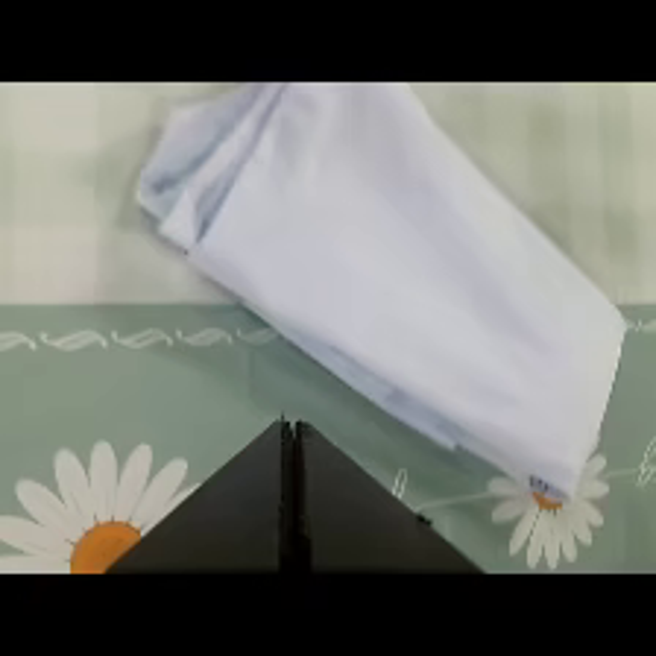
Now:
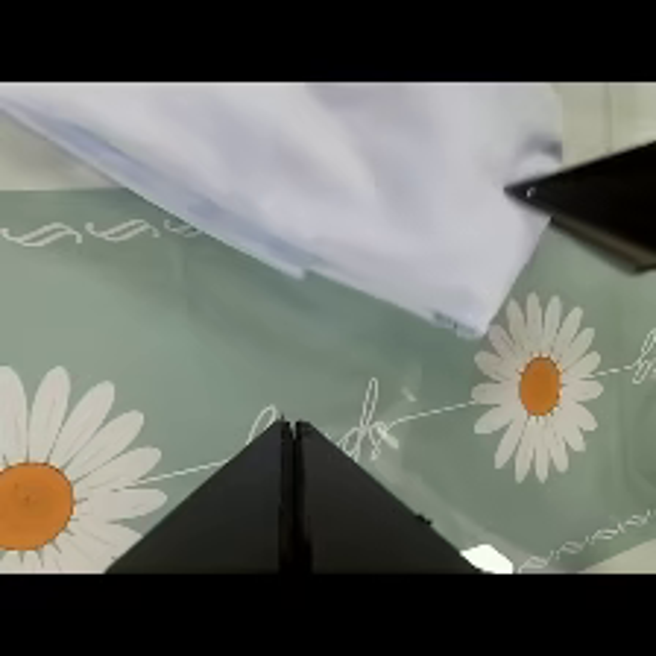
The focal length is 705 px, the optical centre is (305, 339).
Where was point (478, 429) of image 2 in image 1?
[494, 519]
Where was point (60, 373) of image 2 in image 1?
[146, 448]
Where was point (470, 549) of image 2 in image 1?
hidden
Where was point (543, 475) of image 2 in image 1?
[552, 565]
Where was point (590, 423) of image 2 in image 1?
[597, 518]
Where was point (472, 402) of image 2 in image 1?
[489, 495]
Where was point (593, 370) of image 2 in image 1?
[599, 472]
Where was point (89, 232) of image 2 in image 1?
[178, 338]
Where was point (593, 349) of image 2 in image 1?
[599, 454]
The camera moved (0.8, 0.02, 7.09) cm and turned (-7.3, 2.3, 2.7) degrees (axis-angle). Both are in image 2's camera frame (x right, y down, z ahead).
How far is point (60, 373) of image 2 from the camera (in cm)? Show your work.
Match in image 1: (146, 448)
Lens distortion: small
Corrected for the turn = (146, 448) rotated by (7.3, -2.3, -2.7) degrees = (121, 366)
Shift in x = 121 - 60 = 61 px
Pixels from centre = 121 - 305 = -184 px
Depth = (focal length × move right - pixels from centre × move ahead) / shift = (705 × 0.8 - (-184) × 7.09) / 61 = (564 - (-1304.56)) / 61 = 1868.56 / 61 = 30.6 cm
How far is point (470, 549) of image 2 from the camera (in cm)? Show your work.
Match in image 1: hidden, so can't triangulate
Depth ≈ 43.5 cm
